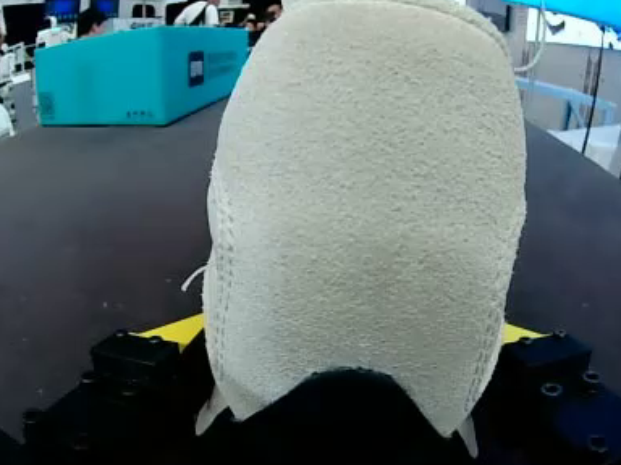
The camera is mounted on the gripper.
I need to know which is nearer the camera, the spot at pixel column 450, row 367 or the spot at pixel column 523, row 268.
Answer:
spot at pixel column 450, row 367
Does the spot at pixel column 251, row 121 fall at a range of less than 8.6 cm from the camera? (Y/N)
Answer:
Y
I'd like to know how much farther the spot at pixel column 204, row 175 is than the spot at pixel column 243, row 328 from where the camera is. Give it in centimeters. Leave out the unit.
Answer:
22.5
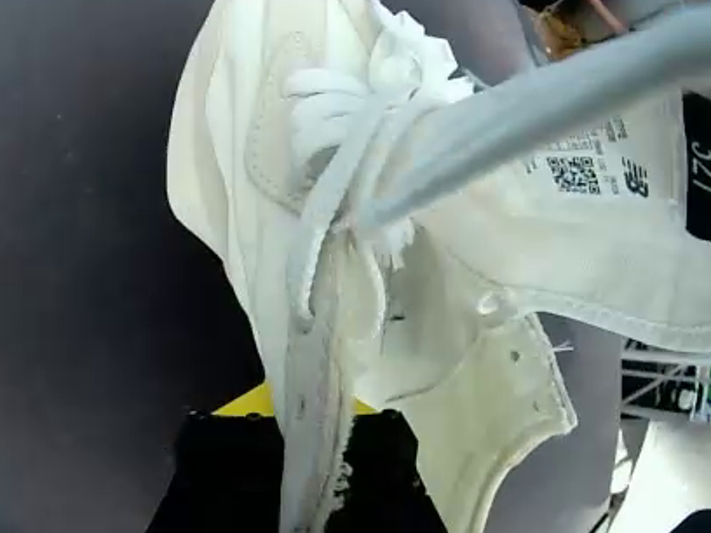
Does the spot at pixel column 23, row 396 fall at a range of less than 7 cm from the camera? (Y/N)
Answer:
N
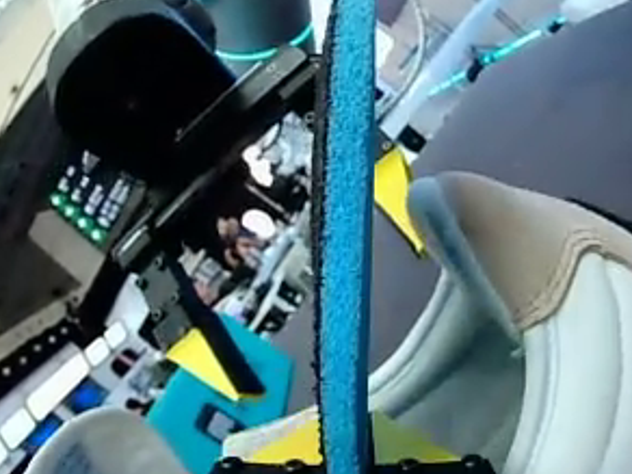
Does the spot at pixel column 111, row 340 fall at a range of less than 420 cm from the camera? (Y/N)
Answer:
N
